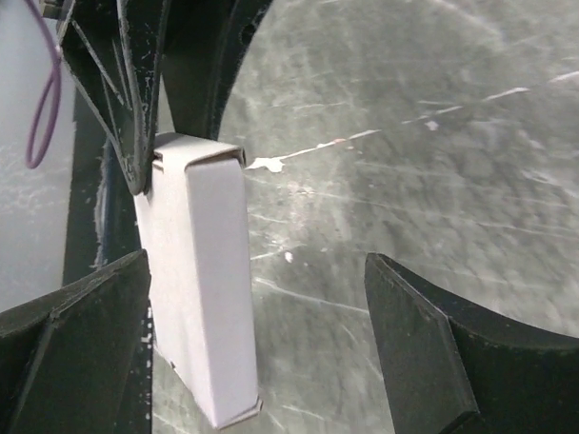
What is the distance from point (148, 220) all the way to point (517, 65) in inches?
10.36

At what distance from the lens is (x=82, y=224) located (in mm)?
422

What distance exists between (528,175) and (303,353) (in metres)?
0.19

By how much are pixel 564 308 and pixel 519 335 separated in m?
0.21

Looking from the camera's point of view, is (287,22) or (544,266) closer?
(544,266)

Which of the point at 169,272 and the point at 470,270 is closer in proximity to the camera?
the point at 169,272

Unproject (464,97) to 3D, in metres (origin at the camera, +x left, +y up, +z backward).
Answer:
(-0.123, 0.085, -0.295)

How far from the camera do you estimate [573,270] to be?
24.4 cm

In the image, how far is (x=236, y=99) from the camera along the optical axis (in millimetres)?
383

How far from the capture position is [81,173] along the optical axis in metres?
0.44

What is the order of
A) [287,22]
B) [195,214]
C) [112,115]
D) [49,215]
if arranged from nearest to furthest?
[195,214] → [112,115] → [287,22] → [49,215]

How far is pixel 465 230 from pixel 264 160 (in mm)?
168

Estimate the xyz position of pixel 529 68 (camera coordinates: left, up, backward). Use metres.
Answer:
(-0.161, 0.101, -0.282)

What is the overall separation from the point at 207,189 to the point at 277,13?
0.966 ft

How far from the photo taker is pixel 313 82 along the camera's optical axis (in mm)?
352

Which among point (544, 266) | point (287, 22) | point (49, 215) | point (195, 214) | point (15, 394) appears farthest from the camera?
point (49, 215)

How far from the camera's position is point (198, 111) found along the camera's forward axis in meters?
0.19

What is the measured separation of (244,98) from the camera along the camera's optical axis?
38.0cm

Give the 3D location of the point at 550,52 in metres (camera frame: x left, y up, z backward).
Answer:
(-0.174, 0.110, -0.279)

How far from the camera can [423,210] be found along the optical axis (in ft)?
0.94

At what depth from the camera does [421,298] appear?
0.10 meters

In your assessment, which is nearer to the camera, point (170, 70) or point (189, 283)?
point (189, 283)

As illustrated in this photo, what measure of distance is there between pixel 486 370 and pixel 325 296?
23.4cm
